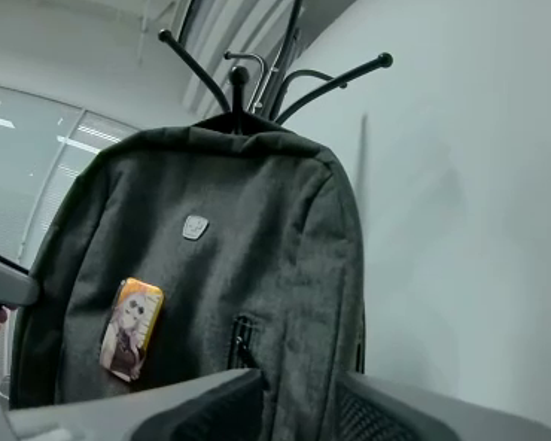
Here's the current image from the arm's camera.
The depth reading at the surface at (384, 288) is 321 millimetres.
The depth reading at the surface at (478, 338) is 175 millimetres.
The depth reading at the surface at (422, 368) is 215 millimetres.
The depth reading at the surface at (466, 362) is 173 millimetres.
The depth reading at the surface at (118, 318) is 132 millimetres.
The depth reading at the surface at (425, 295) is 259 millimetres.
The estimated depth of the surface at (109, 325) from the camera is 130 millimetres.
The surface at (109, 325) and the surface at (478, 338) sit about 363 millimetres from each other.
